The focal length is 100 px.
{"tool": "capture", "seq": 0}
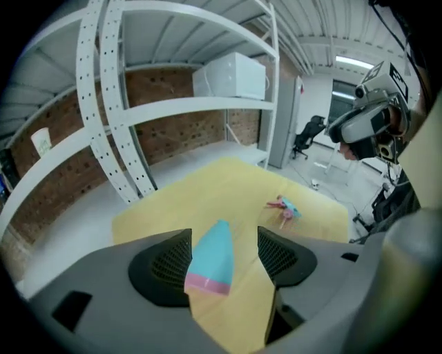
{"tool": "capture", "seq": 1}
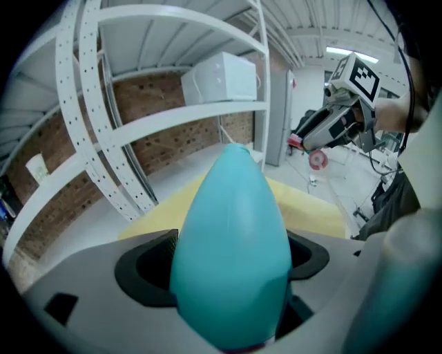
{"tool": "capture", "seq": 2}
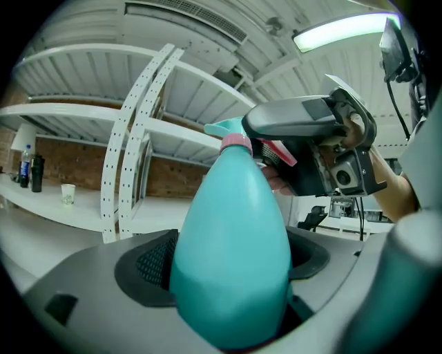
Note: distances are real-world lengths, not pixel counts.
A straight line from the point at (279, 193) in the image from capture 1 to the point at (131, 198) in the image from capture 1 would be 53 cm long.
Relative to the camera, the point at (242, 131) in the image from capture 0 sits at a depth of 155 cm.
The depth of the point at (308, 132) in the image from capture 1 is 17 cm.
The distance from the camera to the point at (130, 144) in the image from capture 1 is 66 cm.
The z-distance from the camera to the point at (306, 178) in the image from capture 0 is 159 cm.
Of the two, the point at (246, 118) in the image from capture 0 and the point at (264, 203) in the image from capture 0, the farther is the point at (246, 118) in the image from capture 0.
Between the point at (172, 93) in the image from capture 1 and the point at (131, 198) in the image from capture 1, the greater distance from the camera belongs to the point at (172, 93) in the image from capture 1.
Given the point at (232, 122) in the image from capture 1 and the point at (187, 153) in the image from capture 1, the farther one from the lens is the point at (232, 122) in the image from capture 1.
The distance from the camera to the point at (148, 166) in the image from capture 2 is 80 cm.
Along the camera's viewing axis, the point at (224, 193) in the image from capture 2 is 8 cm out.
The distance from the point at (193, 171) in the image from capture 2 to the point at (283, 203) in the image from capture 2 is 140 cm.
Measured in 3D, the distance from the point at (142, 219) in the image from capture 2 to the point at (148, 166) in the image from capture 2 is 61 cm.
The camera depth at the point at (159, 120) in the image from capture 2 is 36 cm.
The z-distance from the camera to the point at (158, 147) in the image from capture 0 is 85 cm.
